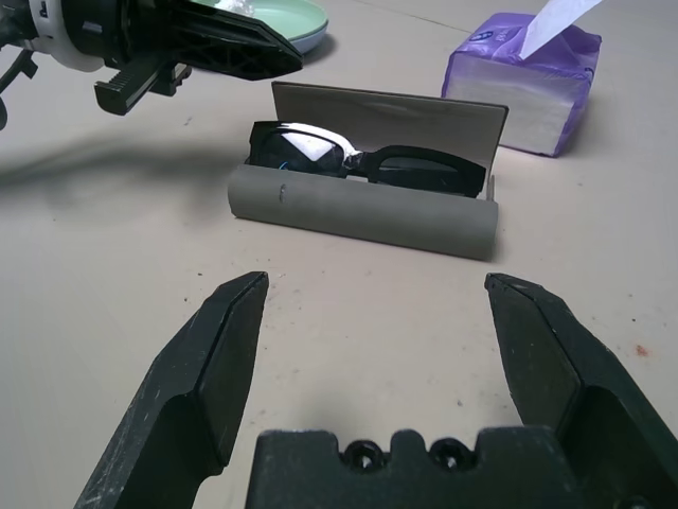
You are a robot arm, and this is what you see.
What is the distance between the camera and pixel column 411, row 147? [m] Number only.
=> 0.24
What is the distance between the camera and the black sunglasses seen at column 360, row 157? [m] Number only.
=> 0.25
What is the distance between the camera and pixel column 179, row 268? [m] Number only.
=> 0.22
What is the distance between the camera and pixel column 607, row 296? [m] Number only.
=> 0.21
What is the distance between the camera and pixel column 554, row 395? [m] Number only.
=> 0.08
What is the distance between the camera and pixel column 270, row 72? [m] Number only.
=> 0.24
